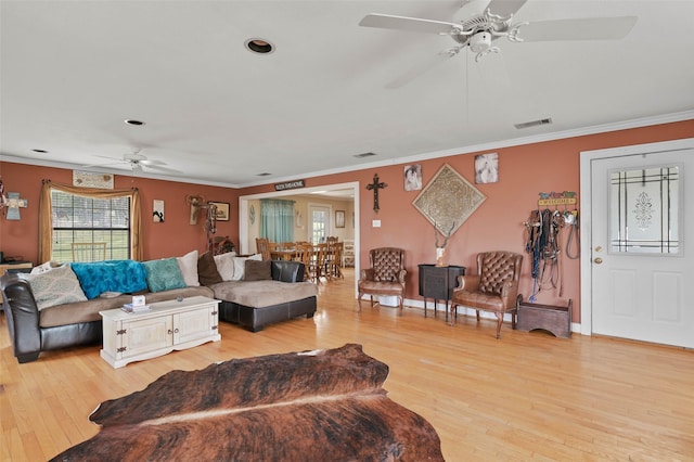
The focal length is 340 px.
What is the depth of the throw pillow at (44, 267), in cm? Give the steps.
Edges: (30, 273), (60, 262)
Actual size ≈ 35.8 cm
Size in pixels = sqrt((60 - 30)^2 + (273 - 262)^2) = 32 px
Depth = focal length * actual size / size in pixels = 340 * 35.8 / 32 = 380.4 cm
